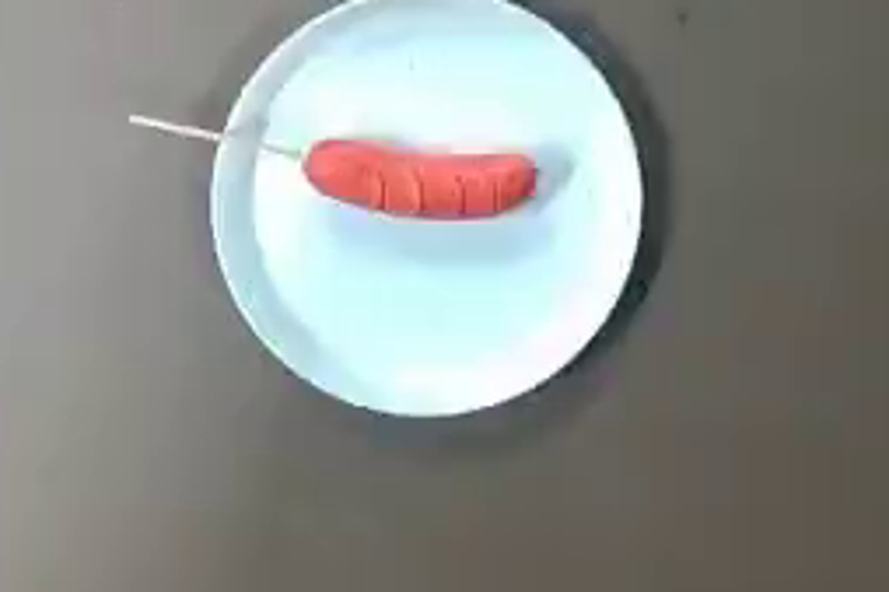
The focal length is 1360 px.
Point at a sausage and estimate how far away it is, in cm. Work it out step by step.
Location: (358, 173)
Edges: (304, 172), (531, 192)
Apparent size = sqrt((531 - 304)^2 + (192 - 172)^2) = 228 px
Real size: about 9.6 cm
Distance from the camera = focal length * real size / apparent size = 1360 * 9.6 / 228 = 57.3 cm
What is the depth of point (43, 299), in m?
0.614
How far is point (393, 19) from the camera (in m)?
0.579
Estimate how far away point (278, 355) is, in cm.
61.2
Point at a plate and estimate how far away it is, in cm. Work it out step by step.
Location: (404, 317)
Edges: (275, 49), (577, 352)
Apparent size = sqrt((577 - 275)^2 + (352 - 49)^2) = 428 px
Real size: about 18.4 cm
Distance from the camera = focal length * real size / apparent size = 1360 * 18.4 / 428 = 58.5 cm
